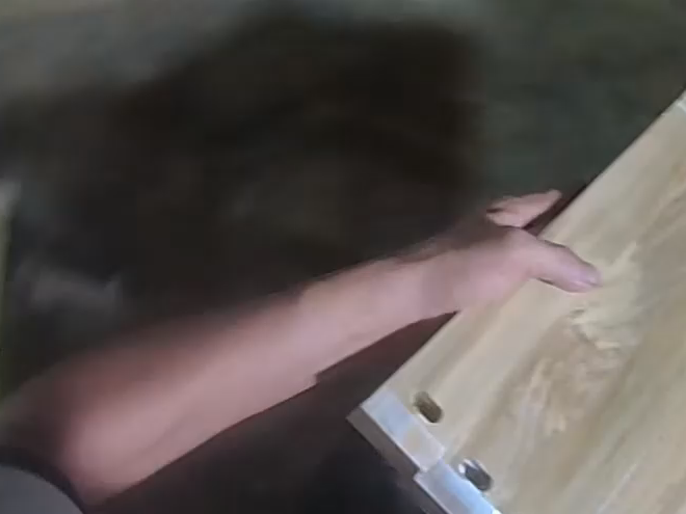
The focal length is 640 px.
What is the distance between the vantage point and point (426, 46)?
1.461m

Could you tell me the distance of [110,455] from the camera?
290 mm

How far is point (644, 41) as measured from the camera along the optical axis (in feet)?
4.470

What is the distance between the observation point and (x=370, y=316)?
34.2 centimetres

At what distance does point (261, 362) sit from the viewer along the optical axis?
13.19 inches

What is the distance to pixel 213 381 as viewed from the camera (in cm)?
32.8

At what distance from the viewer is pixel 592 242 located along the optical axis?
372 millimetres

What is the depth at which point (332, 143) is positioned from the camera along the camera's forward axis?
4.827ft

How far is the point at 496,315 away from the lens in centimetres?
34.4
